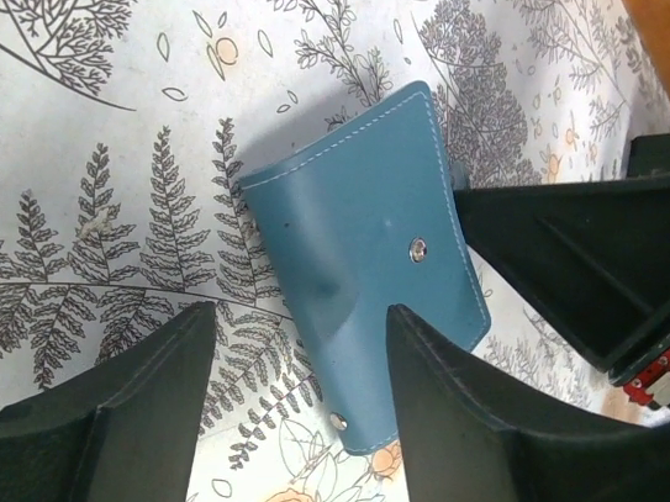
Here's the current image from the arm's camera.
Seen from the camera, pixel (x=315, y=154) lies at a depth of 15.0 cm.
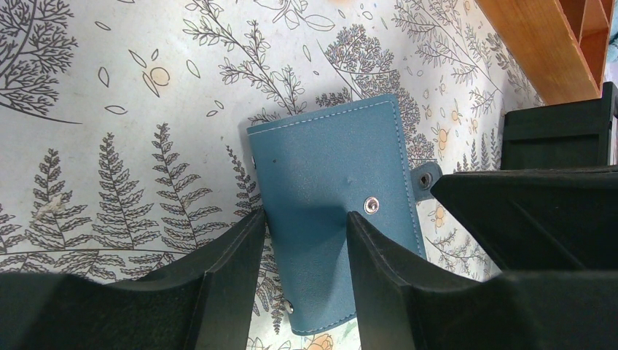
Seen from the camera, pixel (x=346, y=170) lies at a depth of 15.1 cm.
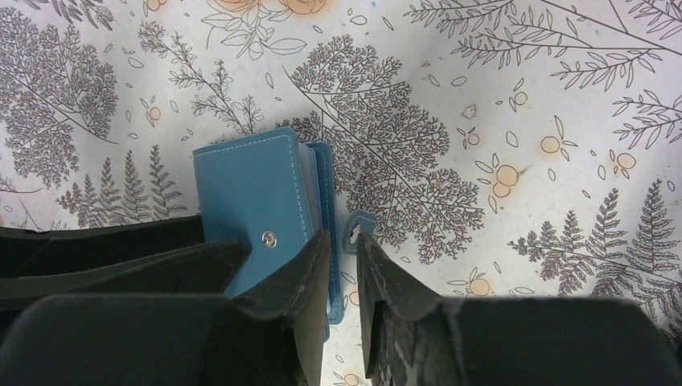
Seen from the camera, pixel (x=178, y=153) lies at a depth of 20.9 cm.
